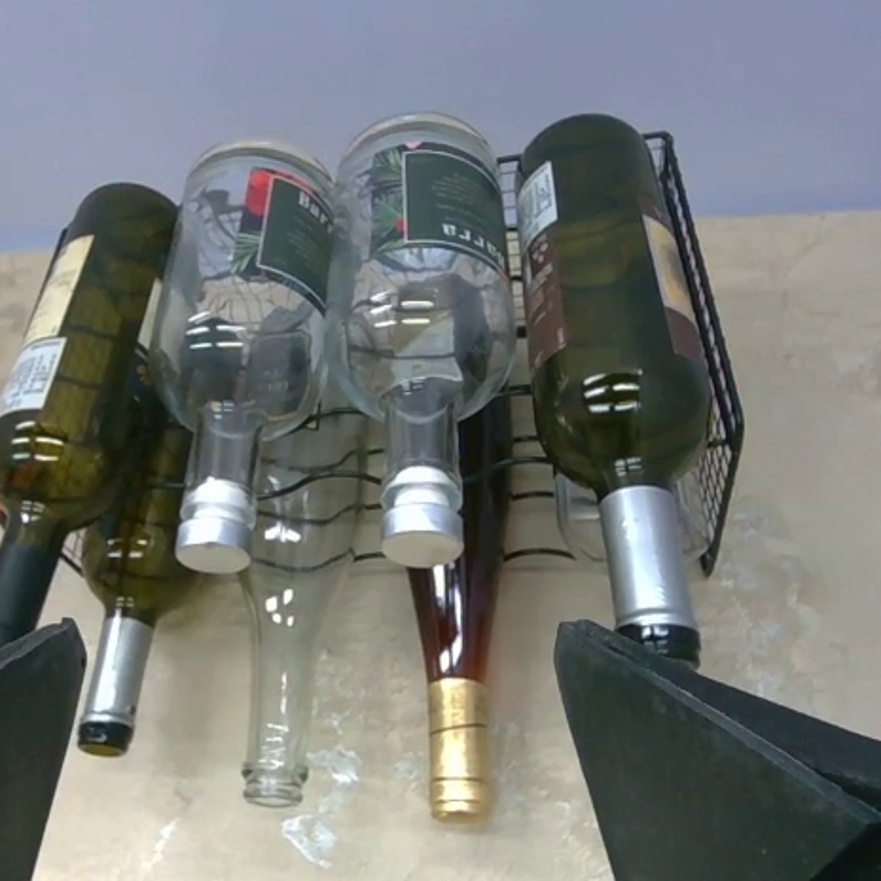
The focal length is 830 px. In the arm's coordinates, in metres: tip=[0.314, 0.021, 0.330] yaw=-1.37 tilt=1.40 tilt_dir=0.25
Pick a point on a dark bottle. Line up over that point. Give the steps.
Dark bottle: at (141, 582)
Where the gripper would land: below the picture
Error right in the picture ≈ -0.168 m
Error up in the picture ≈ 0.161 m
Picture right, in the arm's axes = (cos(yaw), sin(yaw)) = (cos(-1.37), sin(-1.37)) = (0.199, -0.980)
Picture up, in the arm's axes = (-sin(yaw), cos(yaw)) = (0.980, 0.199)
Move = error right × picture right + error up × picture up = -0.168 × (0.199, -0.980) + 0.161 × (0.980, 0.199) = (0.124, 0.197) m
Goal = tip + move = (0.314, 0.021) + (0.124, 0.197) = (0.438, 0.218) m
Length of the move = √(0.124² + 0.197²) = 0.233 m
Lined up already (within 0.02 m)? 0.233 ≥ 0.02, so no
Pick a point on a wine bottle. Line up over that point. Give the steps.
Wine bottle: at (57, 455)
Where the gripper would land: below the picture
Error right in the picture ≈ -0.165 m
Error up in the picture ≈ 0.173 m
Picture right, in the arm's axes = (cos(yaw), sin(yaw)) = (cos(-1.37), sin(-1.37)) = (0.199, -0.980)
Picture up, in the arm's axes = (-sin(yaw), cos(yaw)) = (0.980, 0.199)
Move = error right × picture right + error up × picture up = -0.165 × (0.199, -0.980) + 0.173 × (0.980, 0.199) = (0.137, 0.196) m
Goal = tip + move = (0.314, 0.021) + (0.137, 0.196) = (0.451, 0.217) m
Length of the move = √(0.137² + 0.196²) = 0.239 m
Lined up already (within 0.02 m)? 0.239 ≥ 0.02, so no
